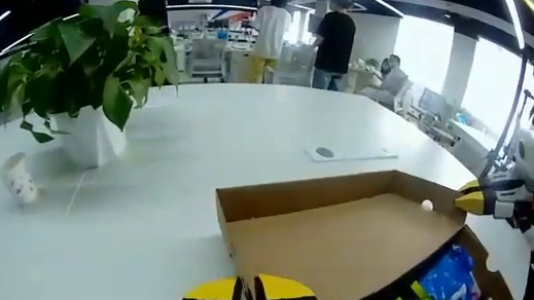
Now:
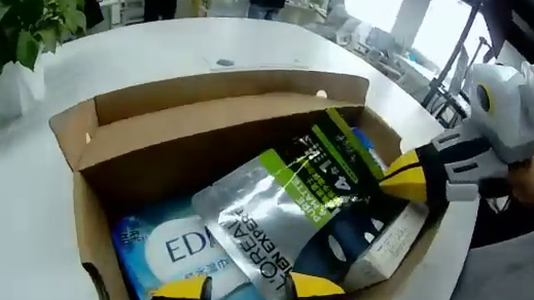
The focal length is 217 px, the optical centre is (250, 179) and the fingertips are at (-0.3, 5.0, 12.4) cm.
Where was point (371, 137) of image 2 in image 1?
[469, 253]
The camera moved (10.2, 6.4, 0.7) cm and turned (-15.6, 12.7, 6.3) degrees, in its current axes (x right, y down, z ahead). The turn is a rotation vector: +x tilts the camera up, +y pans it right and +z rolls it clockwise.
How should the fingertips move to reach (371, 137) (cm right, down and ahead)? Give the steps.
In image 1: (469, 253)
Lens distortion: too large to triangulate
Depth ≈ 22.7 cm
Right of the camera ≈ 14.6 cm
Down from the camera ≈ -5.1 cm
Offset = (right, down, depth) - fingertips = (14.6, -5.1, 22.7) - (-0.3, 5.0, 12.4) = (14.9, -10.1, 10.3) cm
Between the fingers? no
